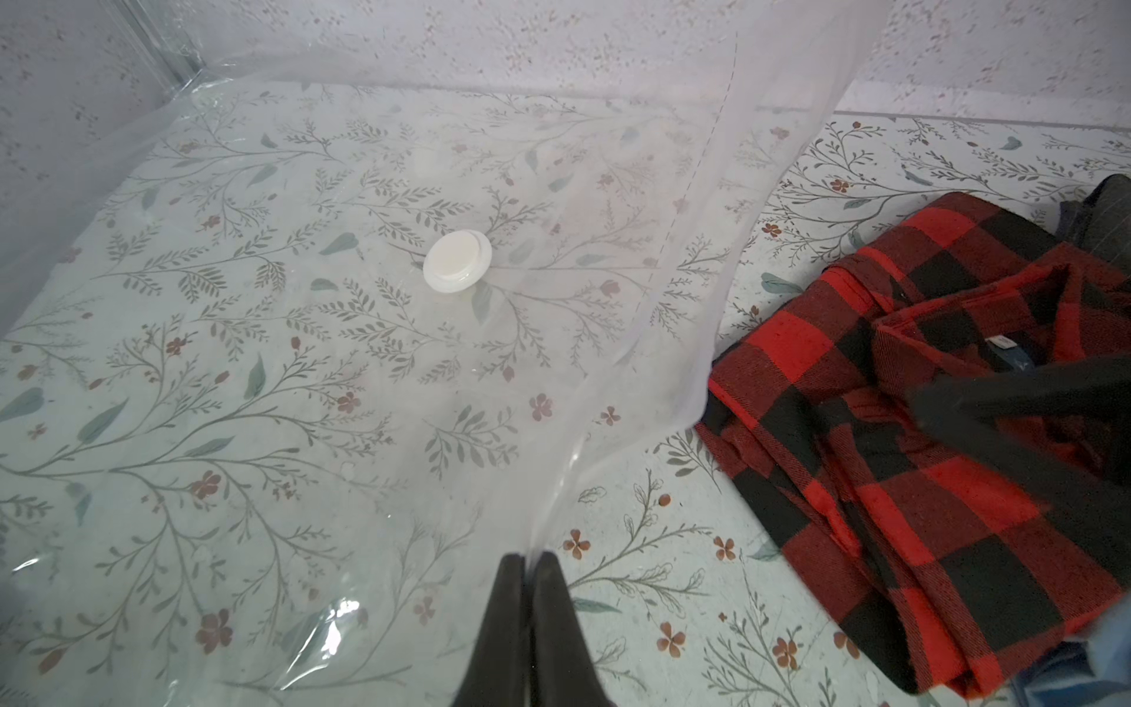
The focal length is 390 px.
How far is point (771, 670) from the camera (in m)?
0.19
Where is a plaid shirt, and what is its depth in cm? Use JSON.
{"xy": [956, 572], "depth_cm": 18.9}
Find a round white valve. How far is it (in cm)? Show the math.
Pixel: (457, 261)
Edge pixels: (429, 284), (485, 236)
Size in the image = sqrt((485 - 429)^2 + (284 - 236)^2) = 74 px
True size ≈ 5.9 cm
Distance = focal length * true size / size in the image = 390 * 5.9 / 74 = 31.1 cm
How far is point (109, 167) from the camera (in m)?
0.36
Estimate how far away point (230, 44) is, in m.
0.41
